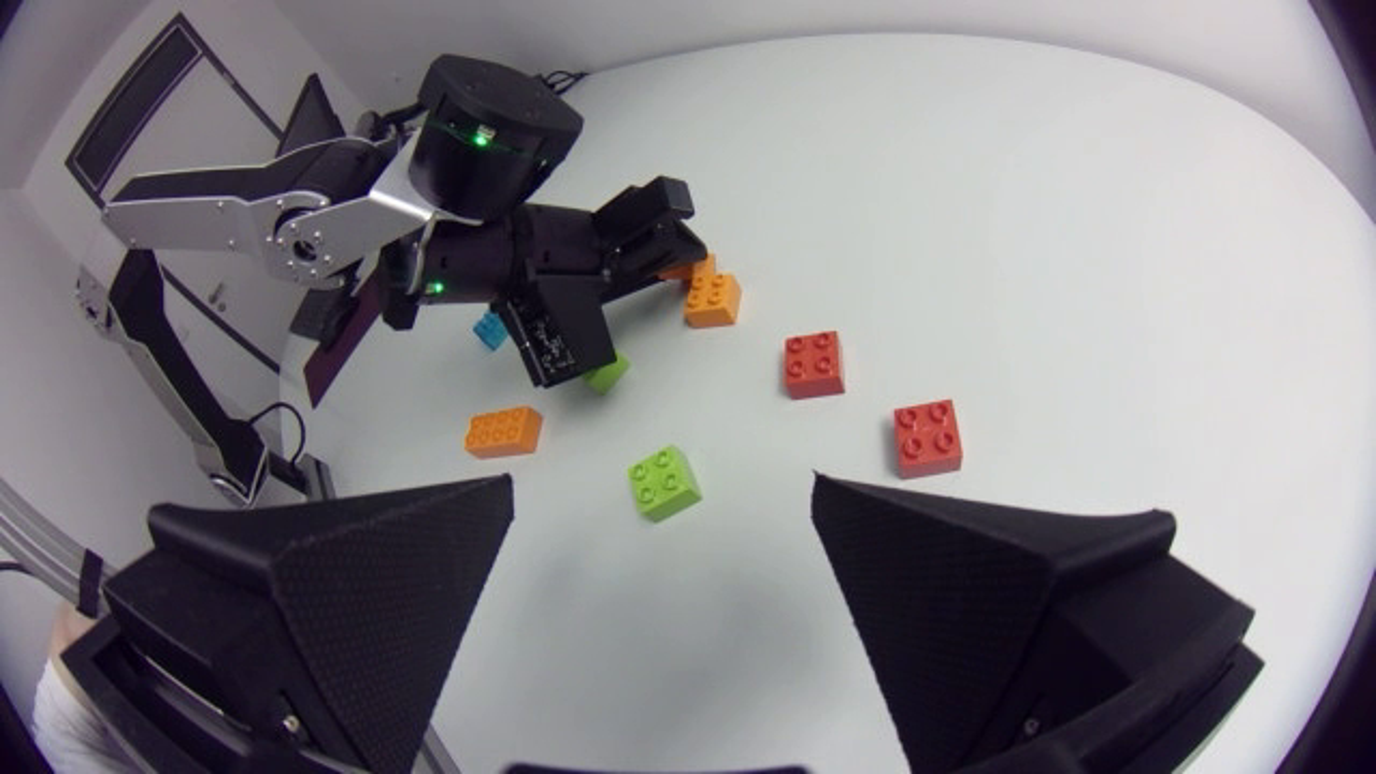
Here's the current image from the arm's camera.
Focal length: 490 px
The distance between the lens and the small orange brick at (504,431) is 35.2 centimeters.
The real-world width of the green brick at (667,491) is close to 3.5 centimeters.
The green brick at (667,491) lies at roughly 25.9 centimeters from the camera.
